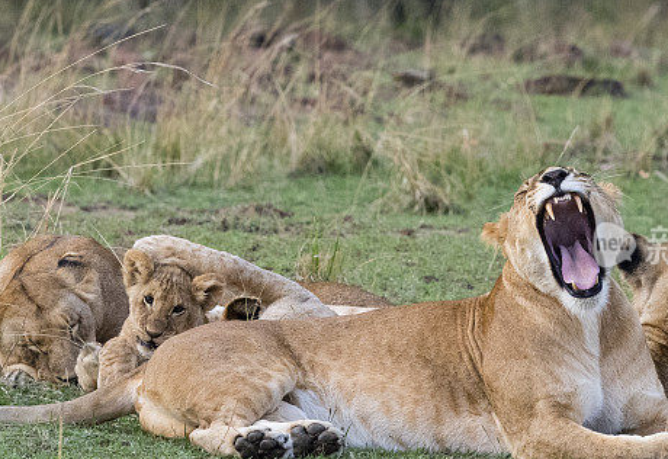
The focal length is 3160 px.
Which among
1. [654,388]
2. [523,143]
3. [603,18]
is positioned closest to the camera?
[654,388]

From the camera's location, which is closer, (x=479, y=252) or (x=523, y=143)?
(x=479, y=252)

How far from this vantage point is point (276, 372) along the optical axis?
11.3 metres

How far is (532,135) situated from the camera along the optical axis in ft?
80.7

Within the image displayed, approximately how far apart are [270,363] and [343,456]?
0.62 meters

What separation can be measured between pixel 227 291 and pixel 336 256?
283 centimetres

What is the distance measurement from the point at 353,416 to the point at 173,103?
12.6 metres

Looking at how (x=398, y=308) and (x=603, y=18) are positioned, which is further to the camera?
(x=603, y=18)

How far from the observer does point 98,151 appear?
22112 mm

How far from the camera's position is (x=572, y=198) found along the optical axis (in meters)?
11.4

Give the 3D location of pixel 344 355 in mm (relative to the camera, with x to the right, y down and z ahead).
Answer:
(40, 463, 11654)

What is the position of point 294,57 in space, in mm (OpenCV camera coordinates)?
(-400, -1725, 31681)

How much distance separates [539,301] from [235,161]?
11.7m

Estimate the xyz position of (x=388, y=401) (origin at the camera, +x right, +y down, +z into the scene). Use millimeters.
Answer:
(196, 620, 11380)

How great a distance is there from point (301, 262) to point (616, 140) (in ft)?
30.0

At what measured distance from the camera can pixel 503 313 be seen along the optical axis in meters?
11.3

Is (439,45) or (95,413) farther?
(439,45)

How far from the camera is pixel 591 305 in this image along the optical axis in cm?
1115

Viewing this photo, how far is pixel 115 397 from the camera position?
456 inches

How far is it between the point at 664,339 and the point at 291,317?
2107mm

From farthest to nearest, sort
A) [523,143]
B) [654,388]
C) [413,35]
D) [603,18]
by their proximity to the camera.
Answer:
1. [603,18]
2. [413,35]
3. [523,143]
4. [654,388]

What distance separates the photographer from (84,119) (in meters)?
22.9

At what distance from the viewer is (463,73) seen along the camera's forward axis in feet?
93.9
